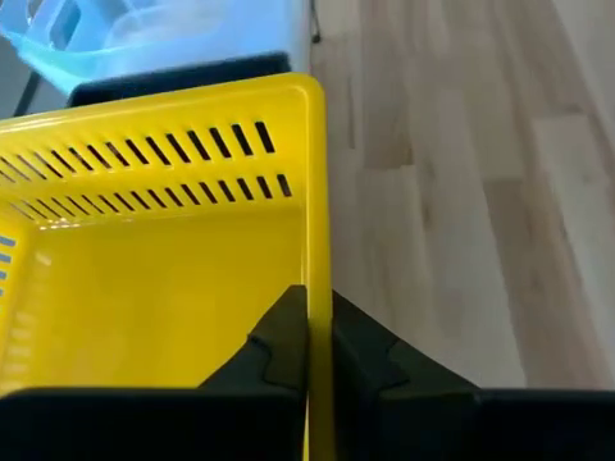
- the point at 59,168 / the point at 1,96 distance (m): 2.32
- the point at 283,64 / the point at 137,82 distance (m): 0.10
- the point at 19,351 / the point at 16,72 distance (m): 2.41
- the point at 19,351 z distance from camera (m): 0.18
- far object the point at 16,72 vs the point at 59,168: point at 16,72
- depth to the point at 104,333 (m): 0.17
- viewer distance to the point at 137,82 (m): 0.27
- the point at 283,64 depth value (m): 0.24
